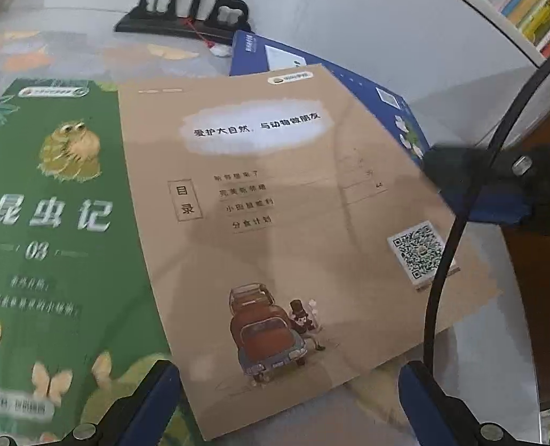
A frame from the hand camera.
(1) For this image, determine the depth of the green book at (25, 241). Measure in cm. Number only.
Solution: 12.1
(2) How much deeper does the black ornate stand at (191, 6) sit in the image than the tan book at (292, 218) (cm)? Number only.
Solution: 11.7
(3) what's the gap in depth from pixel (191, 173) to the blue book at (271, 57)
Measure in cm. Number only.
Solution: 11.6
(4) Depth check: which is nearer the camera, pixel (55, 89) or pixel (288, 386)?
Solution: pixel (288, 386)
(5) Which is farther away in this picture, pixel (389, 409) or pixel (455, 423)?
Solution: pixel (389, 409)
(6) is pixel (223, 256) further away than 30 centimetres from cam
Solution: No.
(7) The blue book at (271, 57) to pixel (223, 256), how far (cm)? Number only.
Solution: 22.5
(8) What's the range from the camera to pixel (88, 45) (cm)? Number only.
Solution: 24.1
